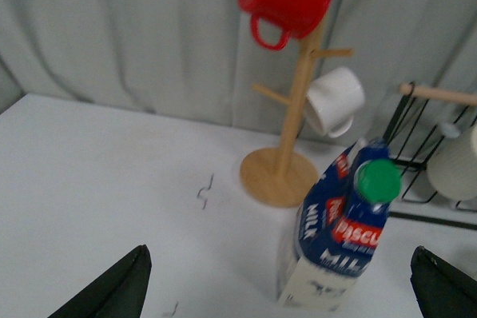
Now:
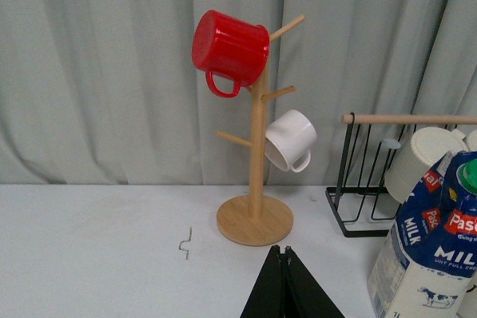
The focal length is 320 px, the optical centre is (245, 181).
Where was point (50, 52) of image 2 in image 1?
out of view
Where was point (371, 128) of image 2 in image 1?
[428, 101]
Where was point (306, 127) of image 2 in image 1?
[354, 90]
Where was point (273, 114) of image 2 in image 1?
[320, 69]
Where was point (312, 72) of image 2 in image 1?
[378, 24]
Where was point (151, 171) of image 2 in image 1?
[180, 105]
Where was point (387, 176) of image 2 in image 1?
[431, 160]
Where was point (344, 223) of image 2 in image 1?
hidden
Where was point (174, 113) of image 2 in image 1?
[211, 48]
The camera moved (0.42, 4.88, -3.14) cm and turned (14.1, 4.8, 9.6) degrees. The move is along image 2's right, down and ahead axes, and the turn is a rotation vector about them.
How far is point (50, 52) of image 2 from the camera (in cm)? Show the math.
In image 1: out of view, so can't triangulate
Depth ≈ 45.7 cm
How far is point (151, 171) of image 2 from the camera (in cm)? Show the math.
In image 1: (180, 105)
Lens distortion: small
With the camera's turn undone = (180, 105) rotated by (-14.1, -4.8, -9.6) degrees = (148, 198)
Disparity in y = 198 - 171 = 27 px
Pixels from centre = 198 - 181 = 17 px
Depth = (focal length * move down - pixels from centre * move ahead) / disparity = (320 * 4.88 - 17 * (-3.14)) / 27 = (1561.6 - (-53.38)) / 27 = 1614.98 / 27 = 59.8 cm
